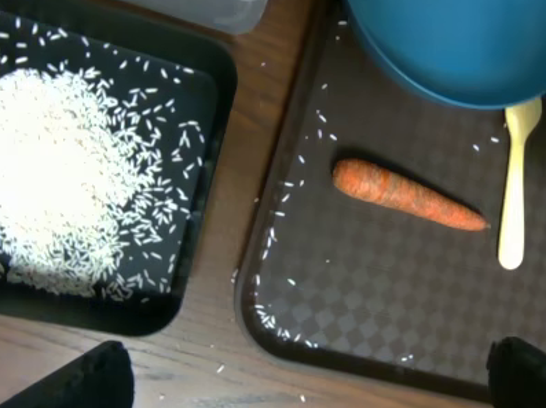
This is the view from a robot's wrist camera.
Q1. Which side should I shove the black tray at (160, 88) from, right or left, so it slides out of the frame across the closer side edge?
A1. right

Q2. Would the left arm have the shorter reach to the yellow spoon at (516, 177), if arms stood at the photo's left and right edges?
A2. no

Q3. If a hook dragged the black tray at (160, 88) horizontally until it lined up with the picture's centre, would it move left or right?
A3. right

